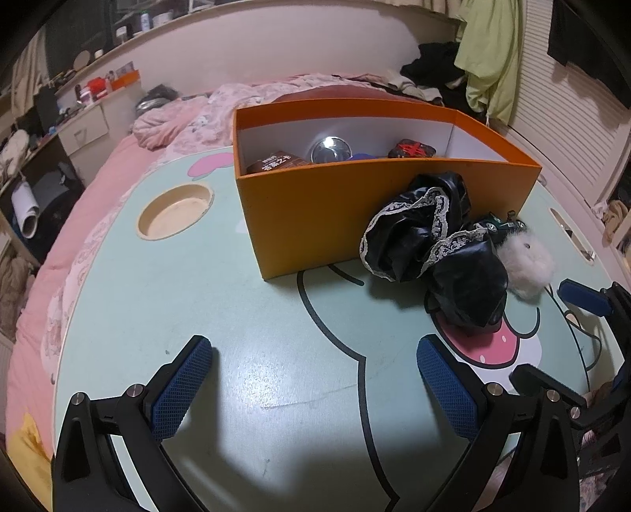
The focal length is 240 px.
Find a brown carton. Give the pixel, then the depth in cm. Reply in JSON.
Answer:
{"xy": [275, 161], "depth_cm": 18.2}

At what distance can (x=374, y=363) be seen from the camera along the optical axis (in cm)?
10.8

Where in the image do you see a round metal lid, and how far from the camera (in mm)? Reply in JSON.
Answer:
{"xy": [330, 149], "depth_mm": 200}

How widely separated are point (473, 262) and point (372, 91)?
357 mm

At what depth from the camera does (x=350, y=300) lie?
5.12 inches

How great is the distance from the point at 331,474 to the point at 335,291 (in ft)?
0.312

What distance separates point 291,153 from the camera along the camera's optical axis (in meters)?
0.203

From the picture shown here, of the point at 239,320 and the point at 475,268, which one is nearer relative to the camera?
the point at 475,268

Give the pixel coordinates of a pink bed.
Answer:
[99,190]

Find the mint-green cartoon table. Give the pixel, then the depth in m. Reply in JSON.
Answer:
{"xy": [275, 334], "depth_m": 0.118}

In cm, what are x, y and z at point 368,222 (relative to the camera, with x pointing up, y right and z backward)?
(2.3, 2.7, -12.2)

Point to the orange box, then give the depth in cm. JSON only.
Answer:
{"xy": [355, 219], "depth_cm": 11.8}

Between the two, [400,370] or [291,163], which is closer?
[400,370]

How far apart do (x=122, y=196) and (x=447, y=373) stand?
0.549m

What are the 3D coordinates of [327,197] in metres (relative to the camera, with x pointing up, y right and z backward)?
(0.031, 0.005, -0.103)

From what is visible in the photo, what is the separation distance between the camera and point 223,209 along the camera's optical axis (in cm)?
18.0

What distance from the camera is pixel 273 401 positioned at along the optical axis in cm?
9.7

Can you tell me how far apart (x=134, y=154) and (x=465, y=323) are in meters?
1.116

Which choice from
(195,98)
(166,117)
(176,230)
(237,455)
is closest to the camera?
(237,455)

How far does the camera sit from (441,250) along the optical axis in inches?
3.79

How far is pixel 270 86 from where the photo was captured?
775 mm

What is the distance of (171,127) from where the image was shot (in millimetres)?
676
